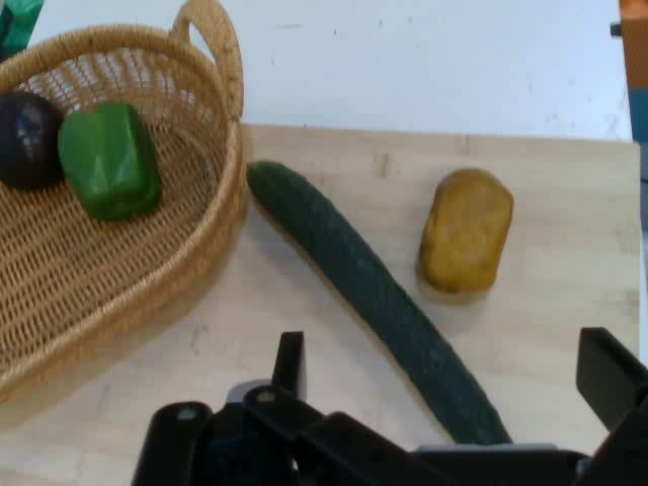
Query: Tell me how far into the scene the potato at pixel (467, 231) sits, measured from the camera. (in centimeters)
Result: 41.2 cm
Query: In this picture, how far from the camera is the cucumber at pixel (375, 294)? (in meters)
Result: 0.420 m
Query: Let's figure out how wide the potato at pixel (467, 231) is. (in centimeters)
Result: 5.3 cm
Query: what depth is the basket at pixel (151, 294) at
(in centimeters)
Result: 42.9 cm
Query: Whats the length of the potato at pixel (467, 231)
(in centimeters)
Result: 9.2 cm
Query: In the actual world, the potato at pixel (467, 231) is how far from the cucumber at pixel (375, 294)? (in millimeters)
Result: 75 mm
